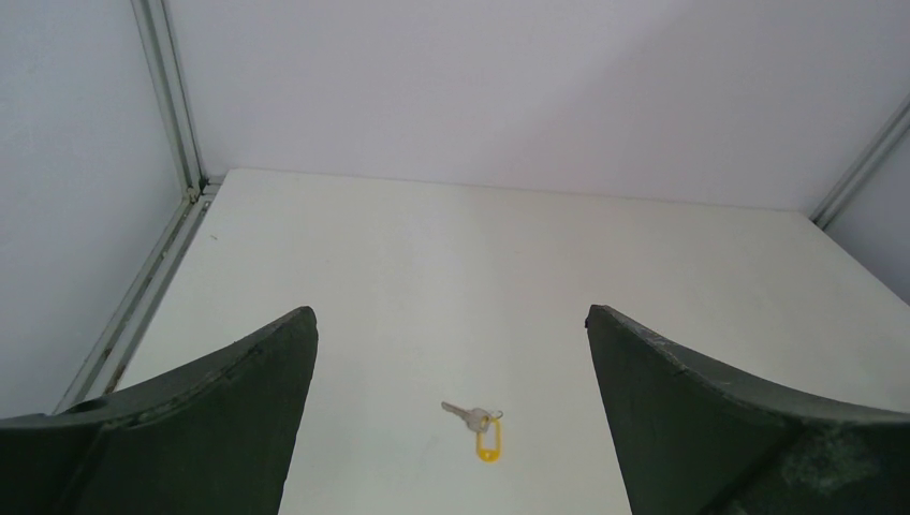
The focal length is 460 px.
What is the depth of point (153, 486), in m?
0.069
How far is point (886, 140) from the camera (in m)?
0.824
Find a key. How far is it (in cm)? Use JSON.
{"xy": [475, 417], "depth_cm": 47.0}
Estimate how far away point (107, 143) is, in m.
0.508
